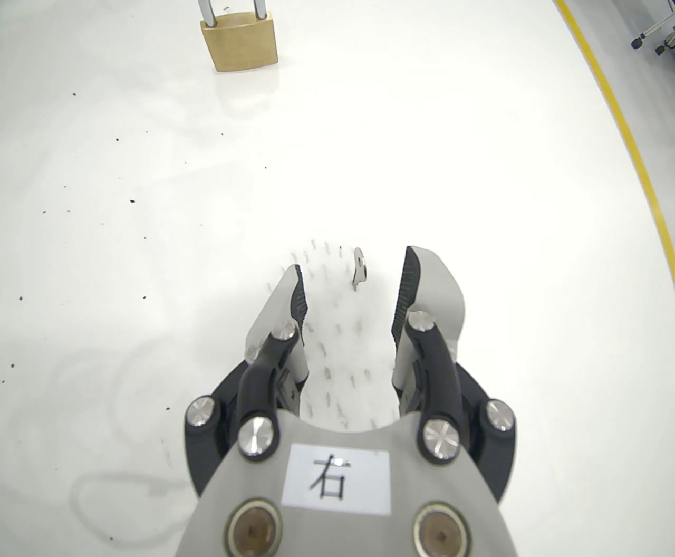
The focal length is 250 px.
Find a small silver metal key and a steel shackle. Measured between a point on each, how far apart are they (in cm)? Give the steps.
Small silver metal key: pixel (359, 267), depth ~ 16.0 cm
Steel shackle: pixel (208, 12), depth ~ 13.4 cm
Gap in the image plane ~ 17.3 cm
Depth gap = 16.0 - 13.4 = 2.6 cm
Distance = sqrt(gap in the image plane**2 + depth gap**2) = sqrt(17.3**2 + 2.6**2) = 17.5 cm
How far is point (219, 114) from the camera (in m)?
0.167
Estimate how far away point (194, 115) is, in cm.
16.4
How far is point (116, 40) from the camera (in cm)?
16.6
